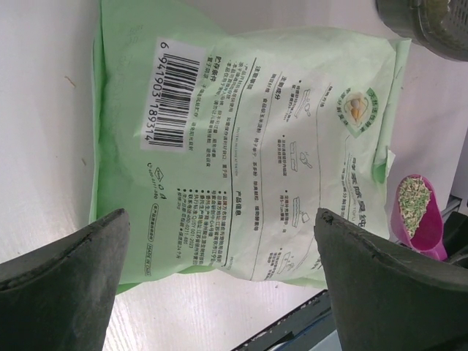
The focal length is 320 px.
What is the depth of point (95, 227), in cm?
11.6
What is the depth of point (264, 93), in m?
0.232
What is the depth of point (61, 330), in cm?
8.7
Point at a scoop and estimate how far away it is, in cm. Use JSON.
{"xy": [424, 243], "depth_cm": 39.2}
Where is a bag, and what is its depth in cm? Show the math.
Pixel: (243, 120)
Opposite edges: (248, 279), (251, 33)
Size in the image = √((251 - 248)² + (279 - 33)²) = 246 px
Physical size ≈ 17.9 cm
Distance = focal length × physical size / size in the image = 320 × 17.9 / 246 = 23.3 cm
